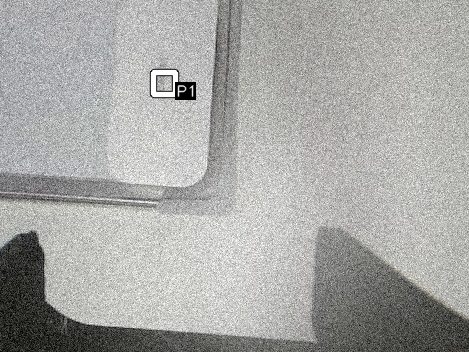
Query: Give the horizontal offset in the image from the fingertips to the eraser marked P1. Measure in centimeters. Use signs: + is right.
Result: -0.3
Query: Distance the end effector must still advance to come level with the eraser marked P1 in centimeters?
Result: 20.0
